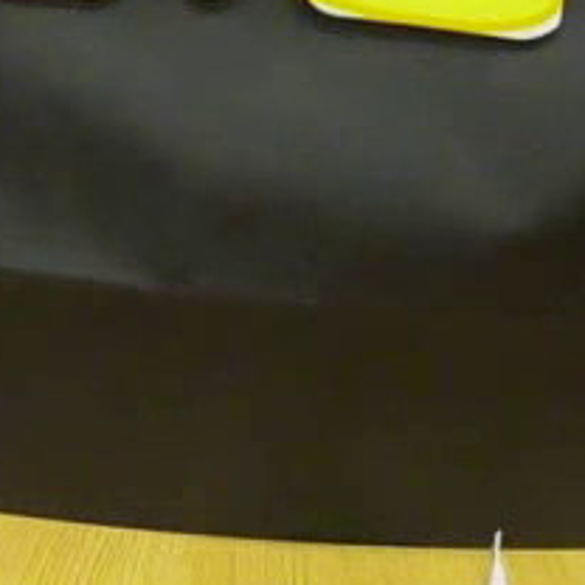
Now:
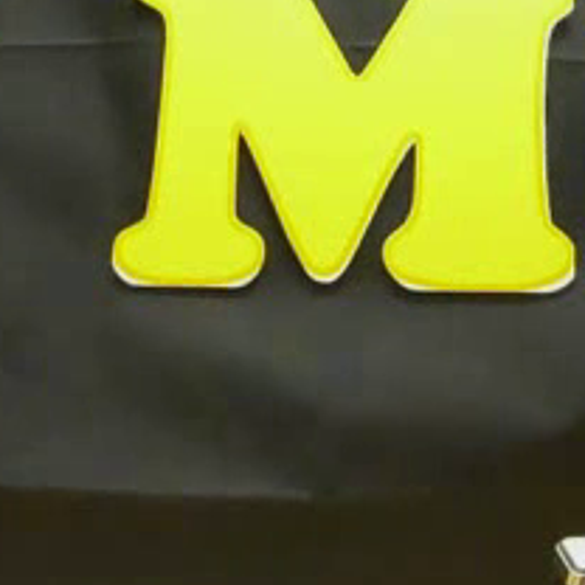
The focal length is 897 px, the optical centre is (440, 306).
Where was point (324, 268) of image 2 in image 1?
out of view
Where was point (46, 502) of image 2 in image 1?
out of view
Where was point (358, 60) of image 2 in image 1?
out of view
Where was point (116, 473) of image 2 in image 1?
out of view
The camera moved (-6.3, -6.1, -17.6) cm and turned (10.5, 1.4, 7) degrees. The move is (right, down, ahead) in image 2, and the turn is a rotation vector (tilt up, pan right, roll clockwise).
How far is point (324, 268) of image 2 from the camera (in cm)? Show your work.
In image 1: out of view, so can't triangulate
Depth ≈ 61.8 cm
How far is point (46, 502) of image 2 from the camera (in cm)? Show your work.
In image 1: out of view, so can't triangulate
Depth ≈ 56.5 cm
